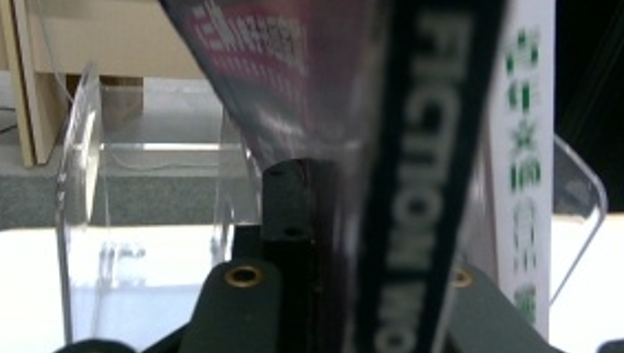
Pixel (x=45, y=204) closer than 250 cm to the lens?
yes
Estimate the distance between the camera and pixel (x=80, y=65). Report lengths in cm.
~138.1 cm
distance from camera to pixel (x=124, y=102), in cm?
~28.5 cm
Of pixel (x=622, y=188) and pixel (x=14, y=298), which is a longer way from the camera?
pixel (x=622, y=188)
Hey, which is nearer the camera, pixel (x=173, y=325) or pixel (x=80, y=115)?
pixel (x=80, y=115)
